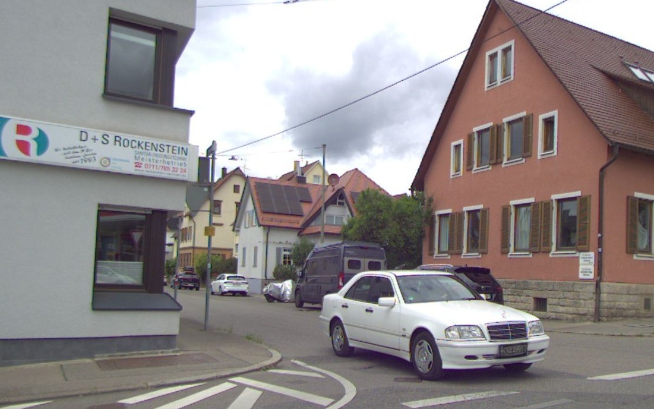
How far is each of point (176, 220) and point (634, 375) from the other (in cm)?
1378

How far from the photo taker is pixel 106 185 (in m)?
9.43

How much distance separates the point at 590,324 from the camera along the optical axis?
1408cm

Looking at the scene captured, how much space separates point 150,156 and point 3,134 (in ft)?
6.69

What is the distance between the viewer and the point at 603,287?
15.3 metres

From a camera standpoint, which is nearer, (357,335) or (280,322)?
(357,335)

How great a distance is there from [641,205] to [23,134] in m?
18.2

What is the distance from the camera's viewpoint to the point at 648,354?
29.4 feet

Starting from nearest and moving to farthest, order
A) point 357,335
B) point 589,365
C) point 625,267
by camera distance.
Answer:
1. point 589,365
2. point 357,335
3. point 625,267

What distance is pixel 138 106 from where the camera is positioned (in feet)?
32.1

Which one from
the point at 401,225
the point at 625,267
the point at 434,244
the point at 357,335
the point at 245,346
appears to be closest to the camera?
the point at 357,335

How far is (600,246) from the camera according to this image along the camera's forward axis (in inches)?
608

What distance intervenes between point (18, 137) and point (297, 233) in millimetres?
36587

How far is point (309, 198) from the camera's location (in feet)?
157

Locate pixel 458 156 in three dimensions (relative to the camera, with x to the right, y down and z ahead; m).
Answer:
(4.91, -1.69, 21.67)

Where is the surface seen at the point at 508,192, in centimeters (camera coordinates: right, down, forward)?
(594, -37, 1894)

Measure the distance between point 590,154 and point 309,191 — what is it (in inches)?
1332

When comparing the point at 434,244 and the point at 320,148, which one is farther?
the point at 320,148

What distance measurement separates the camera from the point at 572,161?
54.3ft

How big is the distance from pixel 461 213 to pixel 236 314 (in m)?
8.78

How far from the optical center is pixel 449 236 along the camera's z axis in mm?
21715

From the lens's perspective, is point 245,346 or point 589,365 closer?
point 589,365

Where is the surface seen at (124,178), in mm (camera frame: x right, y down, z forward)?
(-3242, -385, 9606)
